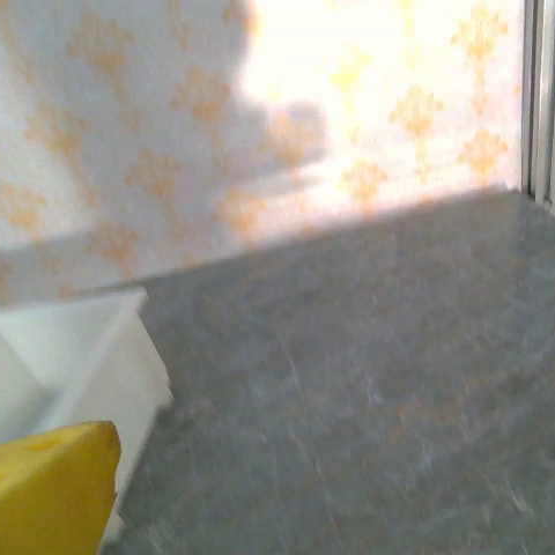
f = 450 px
1. Is the tray at (58,364) less than 54 centimetres from the gripper's fingertips?
a. Yes
b. No
a
